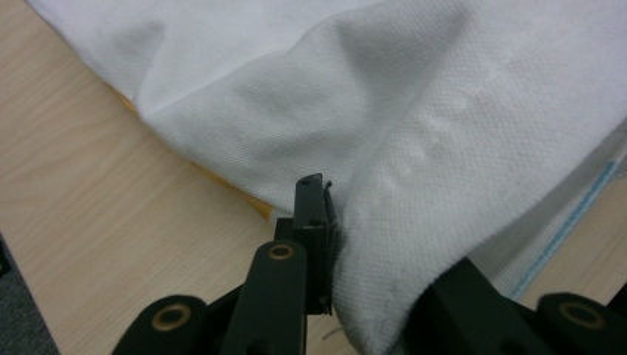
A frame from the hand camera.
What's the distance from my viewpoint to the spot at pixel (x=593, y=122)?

The spot at pixel (x=593, y=122) is at a depth of 6.7 cm.

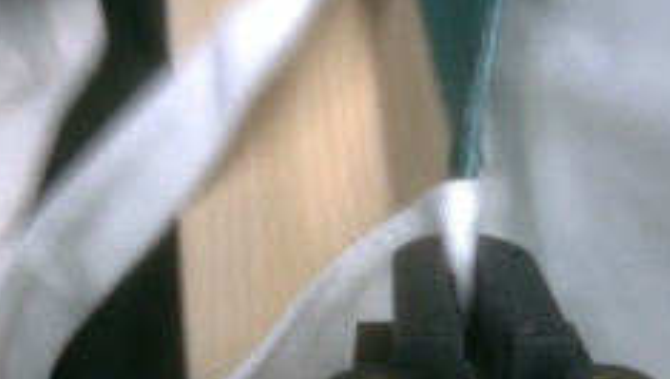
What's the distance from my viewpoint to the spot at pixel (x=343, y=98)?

The spot at pixel (x=343, y=98) is at a depth of 14.0 cm.

